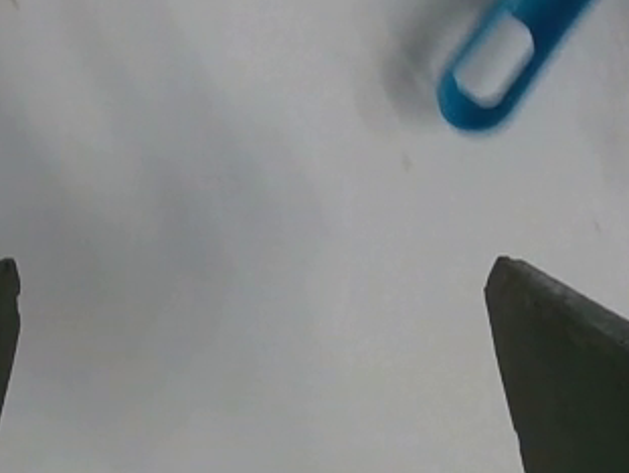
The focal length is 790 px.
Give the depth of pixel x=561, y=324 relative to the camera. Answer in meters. Its depth is about 0.116 meters.
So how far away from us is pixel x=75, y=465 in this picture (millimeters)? It's 238 millimeters away.
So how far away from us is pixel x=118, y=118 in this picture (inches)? Close to 8.0 inches.
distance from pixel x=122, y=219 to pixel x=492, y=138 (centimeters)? Estimated: 10.3 centimeters.
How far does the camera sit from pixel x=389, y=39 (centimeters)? The camera is 19.6 centimeters from pixel x=389, y=39.
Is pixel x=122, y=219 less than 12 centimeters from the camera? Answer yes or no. no
